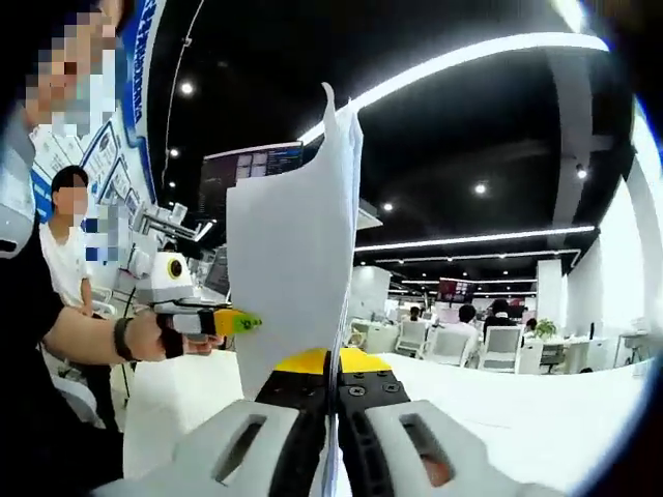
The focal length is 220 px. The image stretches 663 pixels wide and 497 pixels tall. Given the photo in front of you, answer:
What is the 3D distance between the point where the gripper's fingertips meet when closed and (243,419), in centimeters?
8.9

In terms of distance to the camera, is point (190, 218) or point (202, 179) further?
point (190, 218)

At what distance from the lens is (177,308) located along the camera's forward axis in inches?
7.96

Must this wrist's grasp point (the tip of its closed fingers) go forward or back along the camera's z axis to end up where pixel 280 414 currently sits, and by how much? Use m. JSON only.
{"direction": "back", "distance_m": 0.076}

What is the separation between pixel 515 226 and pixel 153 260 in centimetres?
476.0

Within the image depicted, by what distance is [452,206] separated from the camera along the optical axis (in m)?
3.260

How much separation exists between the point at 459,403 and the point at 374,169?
3.013m

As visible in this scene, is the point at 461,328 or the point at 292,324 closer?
the point at 292,324

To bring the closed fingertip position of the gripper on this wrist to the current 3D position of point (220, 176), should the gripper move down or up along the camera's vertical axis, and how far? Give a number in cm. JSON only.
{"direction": "up", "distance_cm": 42.7}

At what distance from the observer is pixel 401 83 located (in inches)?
48.50

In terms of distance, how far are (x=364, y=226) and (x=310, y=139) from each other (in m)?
2.151

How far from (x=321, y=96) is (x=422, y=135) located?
1.219 meters

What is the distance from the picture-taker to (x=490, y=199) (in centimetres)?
273.2

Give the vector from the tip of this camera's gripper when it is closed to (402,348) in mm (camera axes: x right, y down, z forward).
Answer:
(1252, 1688, 3364)

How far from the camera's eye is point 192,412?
0.699ft

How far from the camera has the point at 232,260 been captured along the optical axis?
0.222 m

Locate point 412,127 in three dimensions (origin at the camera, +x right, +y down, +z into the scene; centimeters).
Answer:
(91.7, -140.2, 206.4)

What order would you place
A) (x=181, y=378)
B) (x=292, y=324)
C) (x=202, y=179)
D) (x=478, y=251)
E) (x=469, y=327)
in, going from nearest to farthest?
1. (x=292, y=324)
2. (x=181, y=378)
3. (x=202, y=179)
4. (x=469, y=327)
5. (x=478, y=251)

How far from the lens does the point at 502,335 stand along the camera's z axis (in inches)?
64.11

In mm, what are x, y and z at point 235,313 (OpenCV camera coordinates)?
(-101, 65, 206)

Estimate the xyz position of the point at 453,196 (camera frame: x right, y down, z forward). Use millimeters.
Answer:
(1930, -879, 3010)

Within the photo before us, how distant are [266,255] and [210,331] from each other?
106 mm

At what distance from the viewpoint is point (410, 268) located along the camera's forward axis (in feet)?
19.545

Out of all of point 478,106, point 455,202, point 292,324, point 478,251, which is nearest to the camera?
point 292,324

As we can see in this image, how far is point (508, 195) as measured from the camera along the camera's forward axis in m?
2.475

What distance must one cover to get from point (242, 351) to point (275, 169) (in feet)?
2.628

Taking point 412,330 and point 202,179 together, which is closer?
point 202,179
